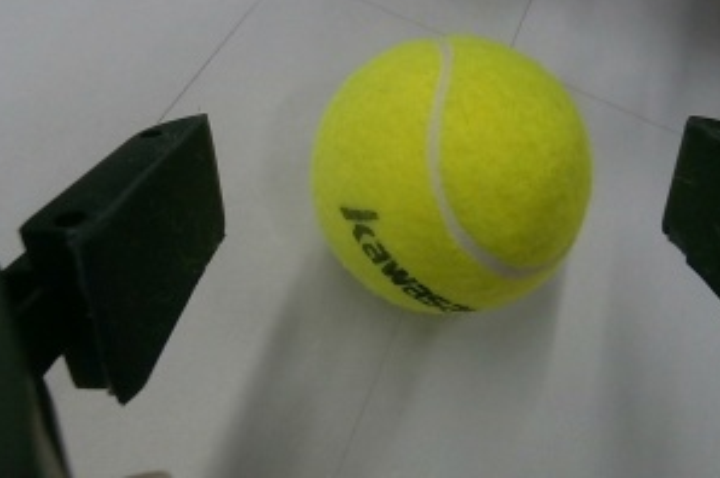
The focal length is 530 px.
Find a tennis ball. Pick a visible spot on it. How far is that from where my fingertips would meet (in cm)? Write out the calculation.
Where the fingertips would meet: at (433, 165), depth ≈ 10.8 cm
Tennis ball: at (450, 160), depth ≈ 9.9 cm
Forward = object depth - fingertip depth = 9.9 - 10.8 = -0.9 cm
Right of the fingertips ≈ 0.3 cm
Down from the fingertips ≈ -0.1 cm
Distance = sqrt(forward^2 + right^2 + down^2) = sqrt((-0.9)^2 + 0.3^2 + (-0.1)^2) = 1.0 cm
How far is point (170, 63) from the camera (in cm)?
17.2
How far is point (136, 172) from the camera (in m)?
0.07
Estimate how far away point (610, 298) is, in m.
0.16
